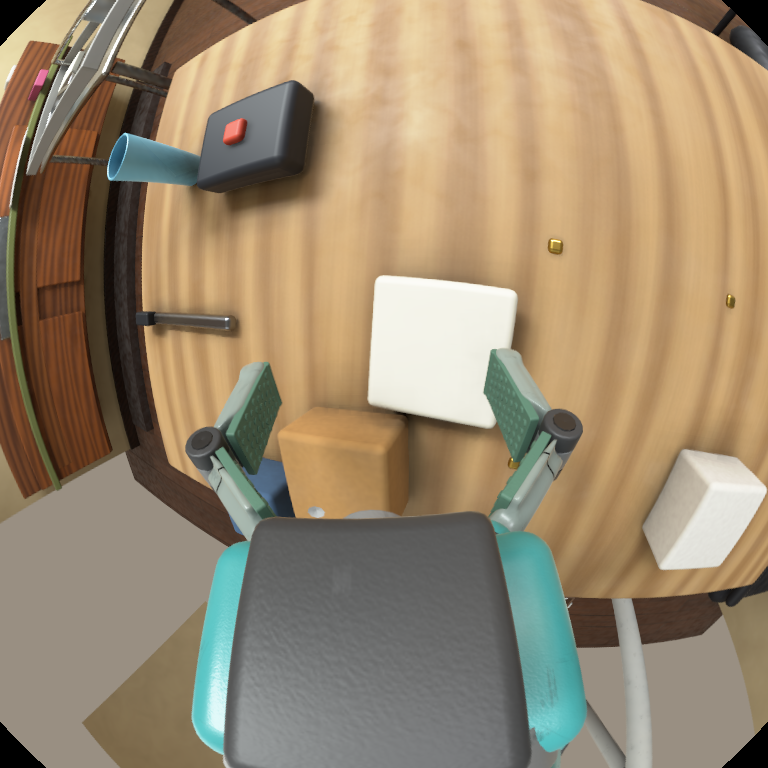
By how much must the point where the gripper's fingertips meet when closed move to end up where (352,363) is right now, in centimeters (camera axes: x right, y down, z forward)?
(-2.2, -1.1, 8.9)

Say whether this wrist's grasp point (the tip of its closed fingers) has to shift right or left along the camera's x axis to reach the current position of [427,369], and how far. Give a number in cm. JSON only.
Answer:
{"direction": "right", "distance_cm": 2.7}

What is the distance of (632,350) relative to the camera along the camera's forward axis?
0.155m

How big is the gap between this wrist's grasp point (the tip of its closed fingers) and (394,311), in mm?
57

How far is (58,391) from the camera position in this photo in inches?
41.83

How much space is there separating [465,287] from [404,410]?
84mm

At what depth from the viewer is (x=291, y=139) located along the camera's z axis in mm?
160

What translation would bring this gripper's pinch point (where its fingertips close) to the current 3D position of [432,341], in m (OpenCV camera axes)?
(0.030, -0.021, 0.039)

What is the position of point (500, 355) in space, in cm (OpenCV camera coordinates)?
(4.8, -1.2, 12.2)

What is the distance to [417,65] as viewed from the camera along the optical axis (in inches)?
5.43

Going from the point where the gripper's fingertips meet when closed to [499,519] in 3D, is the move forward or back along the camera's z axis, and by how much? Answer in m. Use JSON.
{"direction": "back", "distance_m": 0.062}

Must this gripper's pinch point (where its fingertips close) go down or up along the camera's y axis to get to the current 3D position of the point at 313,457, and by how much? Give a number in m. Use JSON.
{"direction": "down", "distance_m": 0.051}

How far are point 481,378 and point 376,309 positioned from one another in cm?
7.4

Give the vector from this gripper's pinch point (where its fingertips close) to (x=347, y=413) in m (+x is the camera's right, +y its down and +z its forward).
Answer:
(-0.025, 0.025, 0.090)

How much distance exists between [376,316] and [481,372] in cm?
7.0

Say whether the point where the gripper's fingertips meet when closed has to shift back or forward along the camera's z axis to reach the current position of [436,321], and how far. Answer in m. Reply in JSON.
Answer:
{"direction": "forward", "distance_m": 0.035}

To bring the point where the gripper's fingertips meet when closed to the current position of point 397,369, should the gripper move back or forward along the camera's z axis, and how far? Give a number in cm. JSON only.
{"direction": "forward", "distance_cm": 5.1}

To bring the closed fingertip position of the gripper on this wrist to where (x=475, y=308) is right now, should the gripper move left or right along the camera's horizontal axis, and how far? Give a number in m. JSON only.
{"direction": "right", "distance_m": 0.052}

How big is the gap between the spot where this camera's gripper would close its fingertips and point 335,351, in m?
0.099

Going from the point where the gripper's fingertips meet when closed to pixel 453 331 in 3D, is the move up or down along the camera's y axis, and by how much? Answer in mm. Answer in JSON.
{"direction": "up", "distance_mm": 26}
